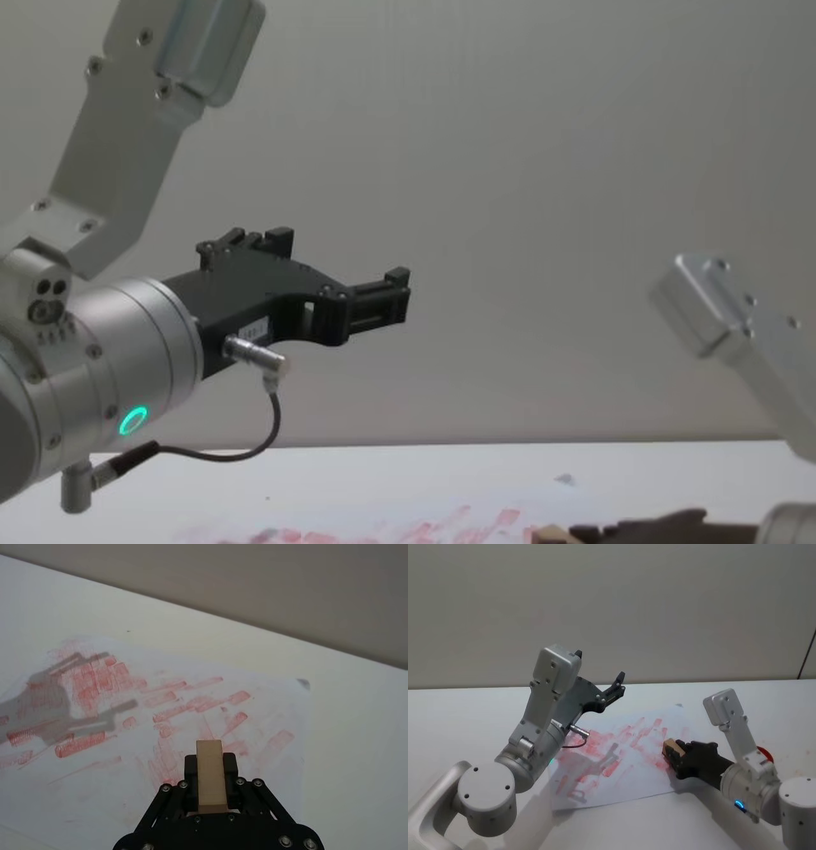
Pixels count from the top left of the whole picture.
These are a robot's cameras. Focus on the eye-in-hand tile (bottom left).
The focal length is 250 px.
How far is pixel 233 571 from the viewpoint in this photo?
0.965 ft

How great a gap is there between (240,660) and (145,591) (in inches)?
7.87

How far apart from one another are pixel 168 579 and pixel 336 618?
0.220m

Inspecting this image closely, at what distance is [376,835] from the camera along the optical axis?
0.540 feet

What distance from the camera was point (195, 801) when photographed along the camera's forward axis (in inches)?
5.72

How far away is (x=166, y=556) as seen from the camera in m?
0.320

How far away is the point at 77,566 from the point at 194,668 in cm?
29.4

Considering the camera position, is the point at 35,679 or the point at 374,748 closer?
the point at 374,748

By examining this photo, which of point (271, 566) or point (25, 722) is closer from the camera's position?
point (25, 722)

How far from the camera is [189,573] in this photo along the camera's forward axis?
1.058 ft

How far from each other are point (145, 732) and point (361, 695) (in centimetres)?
20.6

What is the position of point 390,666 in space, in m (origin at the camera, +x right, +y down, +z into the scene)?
(0.196, -0.033, 0.261)

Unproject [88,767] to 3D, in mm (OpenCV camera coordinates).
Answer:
(-93, 57, 202)

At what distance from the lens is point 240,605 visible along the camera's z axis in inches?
12.49

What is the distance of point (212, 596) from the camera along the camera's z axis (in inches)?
12.99

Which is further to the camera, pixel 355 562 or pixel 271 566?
pixel 271 566

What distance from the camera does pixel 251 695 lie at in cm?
24.4

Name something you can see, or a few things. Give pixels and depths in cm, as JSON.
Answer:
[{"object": "paper", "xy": [77, 760], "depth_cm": 20.6}, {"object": "stamp", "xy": [210, 775], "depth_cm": 15.8}]
